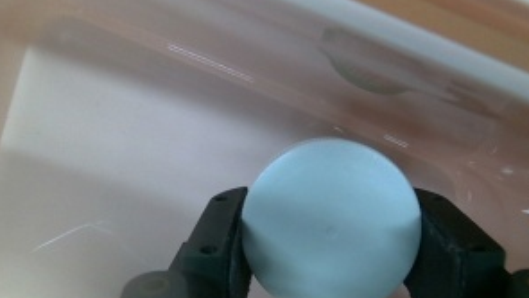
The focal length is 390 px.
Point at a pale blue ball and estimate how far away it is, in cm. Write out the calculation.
Position in the image: (330, 227)
Opposite edges: (268, 165), (394, 291)
Apparent size = sqrt((394 - 268)**2 + (291 - 165)**2) = 178 px
Actual size ~ 4.0 cm
Distance = focal length * actual size / apparent size = 390 * 4.0 / 178 = 8.8 cm
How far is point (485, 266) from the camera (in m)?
0.072
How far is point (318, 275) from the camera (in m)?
0.088
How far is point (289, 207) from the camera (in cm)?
8.7
